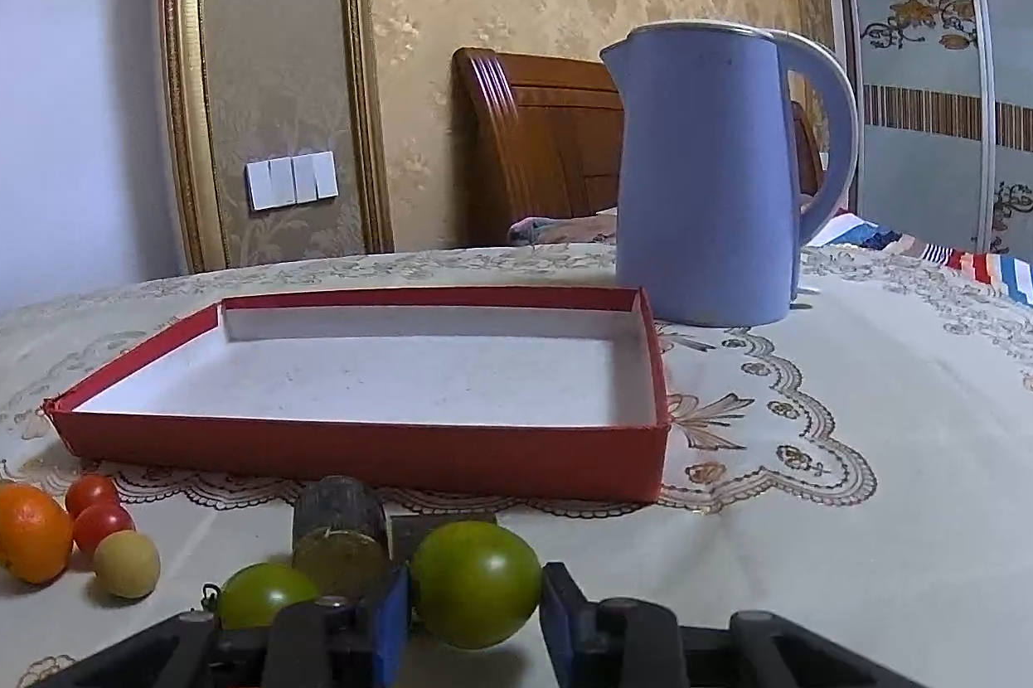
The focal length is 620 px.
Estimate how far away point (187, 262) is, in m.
0.960
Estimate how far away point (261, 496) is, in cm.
26.0
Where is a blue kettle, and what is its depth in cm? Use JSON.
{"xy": [715, 225], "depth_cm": 40.2}
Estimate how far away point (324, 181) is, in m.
1.067
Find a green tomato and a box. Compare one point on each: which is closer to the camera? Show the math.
Green tomato: pixel (475, 574), depth ≈ 13.1 cm
Box: pixel (507, 390), depth ≈ 33.2 cm
Compare the depths: 13.1 < 33.2
Closer: green tomato
